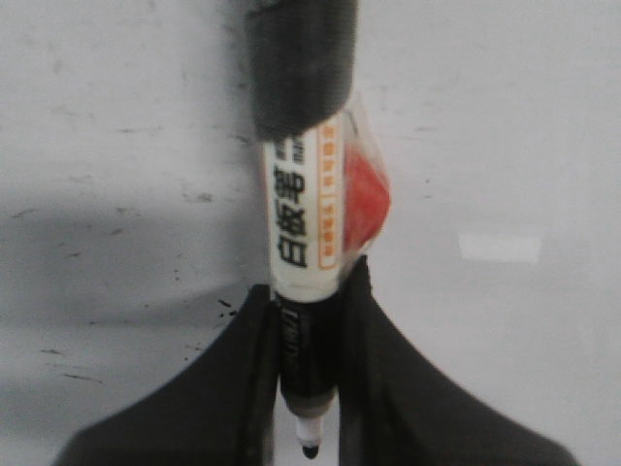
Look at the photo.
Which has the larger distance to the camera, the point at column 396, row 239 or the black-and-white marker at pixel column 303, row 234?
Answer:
the point at column 396, row 239
